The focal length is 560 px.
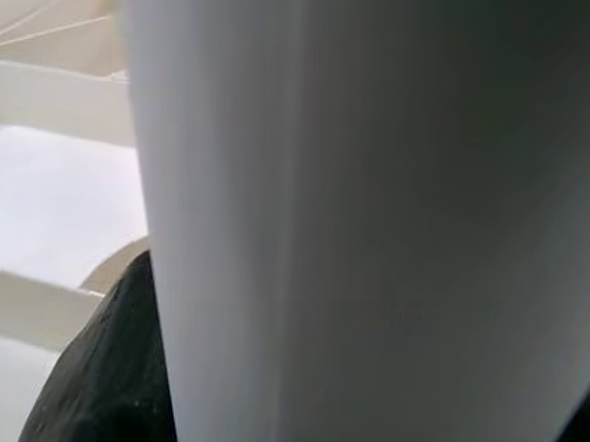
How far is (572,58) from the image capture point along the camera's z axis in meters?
0.04

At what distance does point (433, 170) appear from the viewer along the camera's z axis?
50 mm

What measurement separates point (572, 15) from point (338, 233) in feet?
0.09

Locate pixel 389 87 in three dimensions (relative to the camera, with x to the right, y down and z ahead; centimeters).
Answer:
(0.8, -1.1, 4.7)

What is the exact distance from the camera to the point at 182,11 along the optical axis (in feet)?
0.16

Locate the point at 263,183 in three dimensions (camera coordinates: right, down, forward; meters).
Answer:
(-0.003, -0.004, 0.054)

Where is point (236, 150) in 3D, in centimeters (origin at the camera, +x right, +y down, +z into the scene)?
(-0.6, -0.7, 5.3)

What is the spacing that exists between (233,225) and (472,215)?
0.076ft

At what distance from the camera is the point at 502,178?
0.05m

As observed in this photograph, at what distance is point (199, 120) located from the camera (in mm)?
54

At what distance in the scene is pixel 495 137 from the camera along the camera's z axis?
48mm

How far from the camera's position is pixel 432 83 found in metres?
0.05

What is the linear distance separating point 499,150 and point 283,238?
0.071 feet

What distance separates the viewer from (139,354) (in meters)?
0.06

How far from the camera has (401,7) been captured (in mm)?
44
